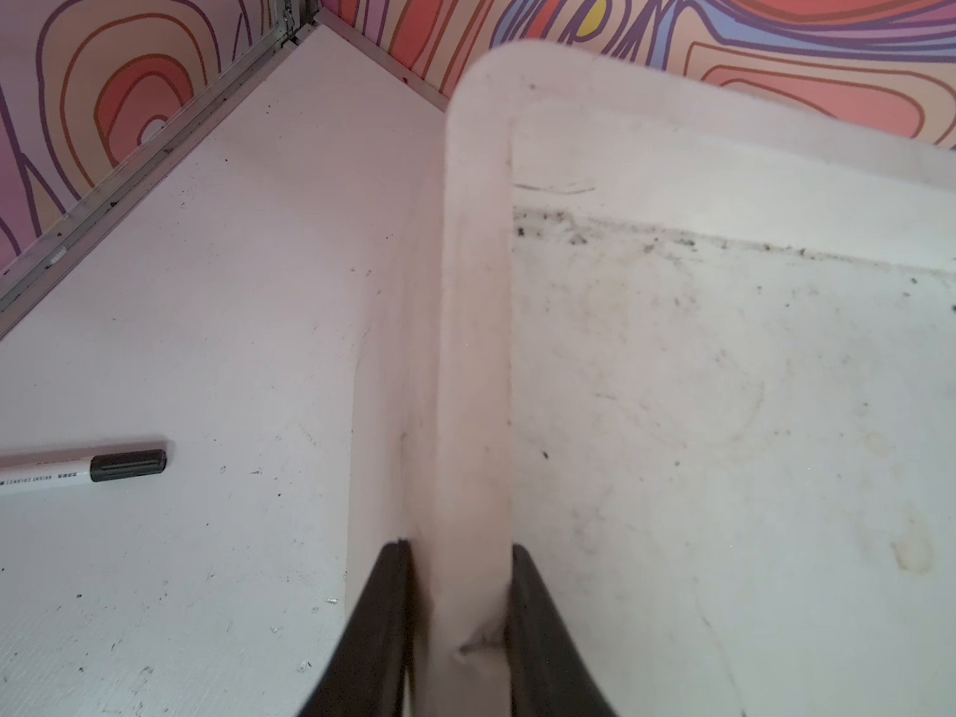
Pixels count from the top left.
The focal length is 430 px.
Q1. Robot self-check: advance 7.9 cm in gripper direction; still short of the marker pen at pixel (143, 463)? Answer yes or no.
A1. Yes

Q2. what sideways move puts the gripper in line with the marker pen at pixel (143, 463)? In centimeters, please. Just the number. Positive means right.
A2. -19.8

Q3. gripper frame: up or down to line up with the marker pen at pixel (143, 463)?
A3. down

